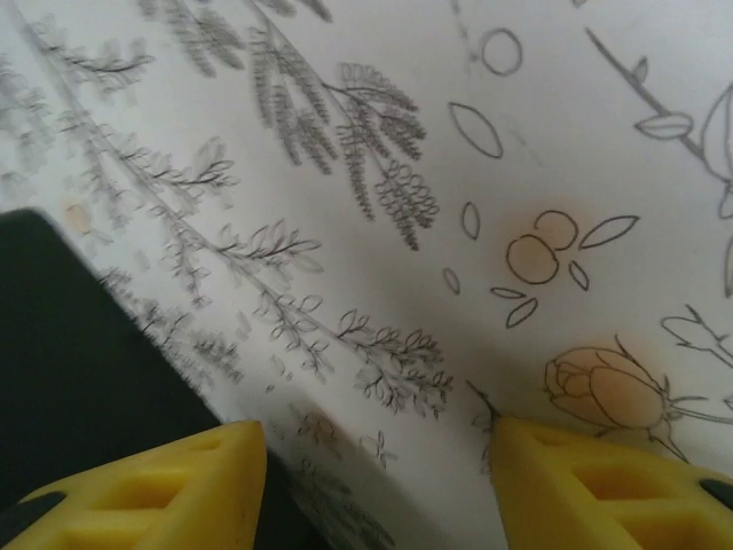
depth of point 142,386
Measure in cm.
13.0 cm
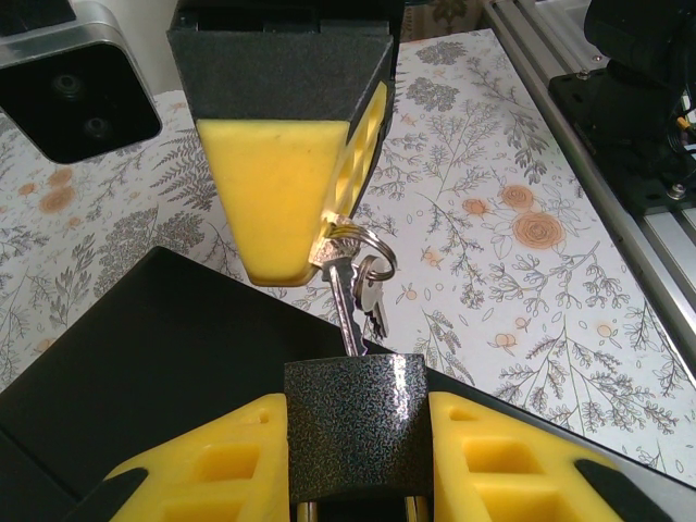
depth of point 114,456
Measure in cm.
10.8 cm
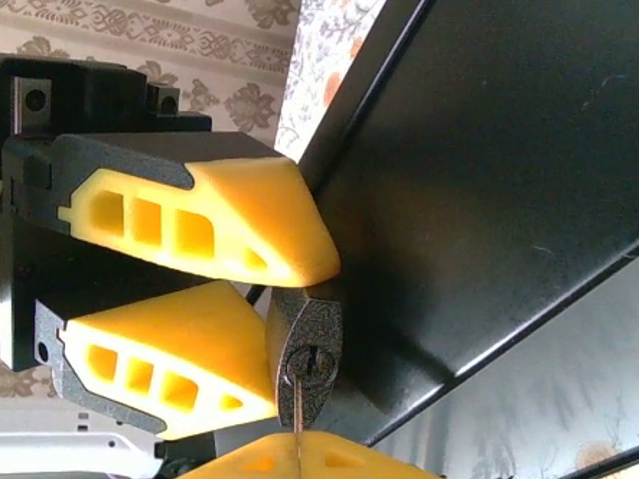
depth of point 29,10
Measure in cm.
65.0 cm
